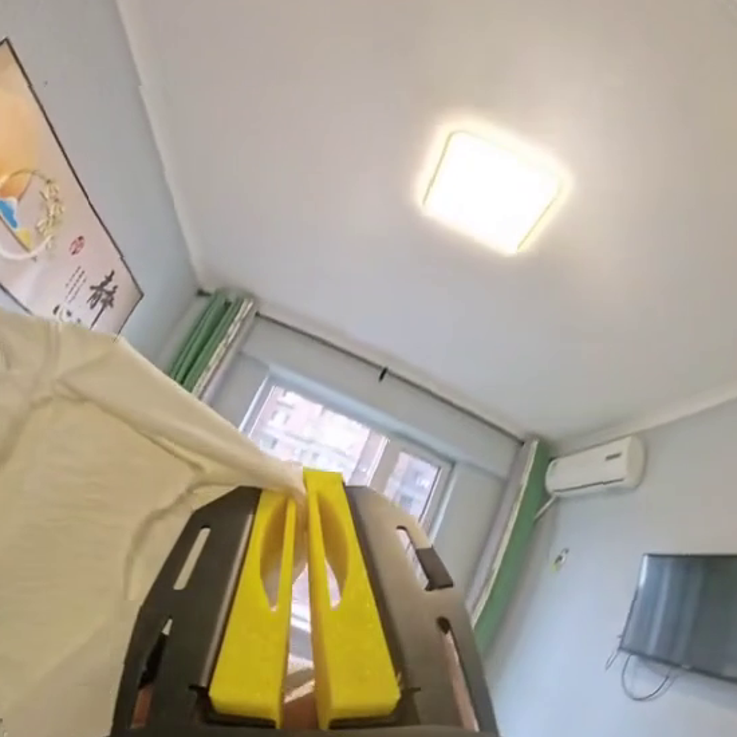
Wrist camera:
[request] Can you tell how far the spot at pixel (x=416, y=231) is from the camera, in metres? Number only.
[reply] 2.18
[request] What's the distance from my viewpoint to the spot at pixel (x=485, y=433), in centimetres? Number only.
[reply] 341
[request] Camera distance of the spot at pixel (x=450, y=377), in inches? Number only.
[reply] 126
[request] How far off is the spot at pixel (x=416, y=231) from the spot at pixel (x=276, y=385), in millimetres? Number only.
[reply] 1916
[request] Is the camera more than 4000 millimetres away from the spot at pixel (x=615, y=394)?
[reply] no
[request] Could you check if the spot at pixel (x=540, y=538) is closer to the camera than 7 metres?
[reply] yes
